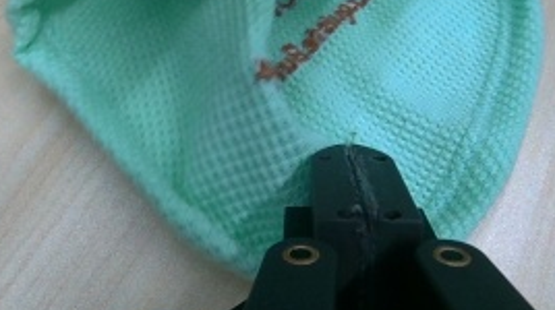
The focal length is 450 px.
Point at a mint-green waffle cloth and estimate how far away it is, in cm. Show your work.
Position in the image: (315, 40)
Edges: (52, 89), (533, 89)
Apparent size = 533 − 52 = 481 px
Physical size ≈ 12.1 cm
Distance = focal length × physical size / apparent size = 450 × 12.1 / 481 = 11.3 cm
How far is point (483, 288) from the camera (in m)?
0.063
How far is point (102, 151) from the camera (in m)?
0.103
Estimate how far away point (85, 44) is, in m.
0.101
